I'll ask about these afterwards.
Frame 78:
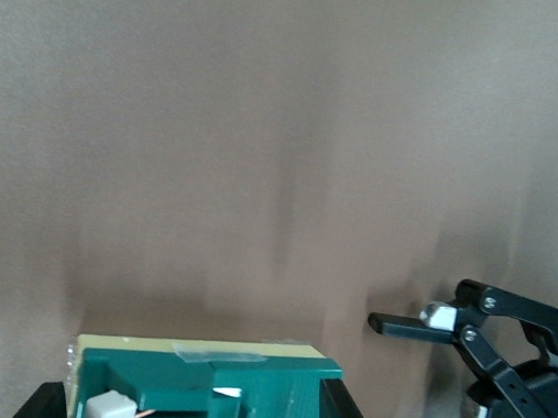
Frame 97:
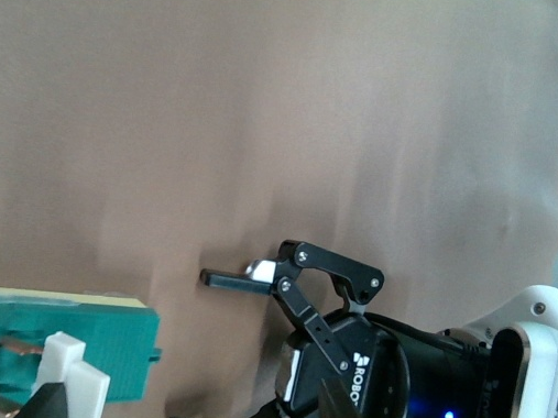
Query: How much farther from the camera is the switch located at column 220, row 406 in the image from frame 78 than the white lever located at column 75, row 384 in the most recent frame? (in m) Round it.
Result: 0.03 meters
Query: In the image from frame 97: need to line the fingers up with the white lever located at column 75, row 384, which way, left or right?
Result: left
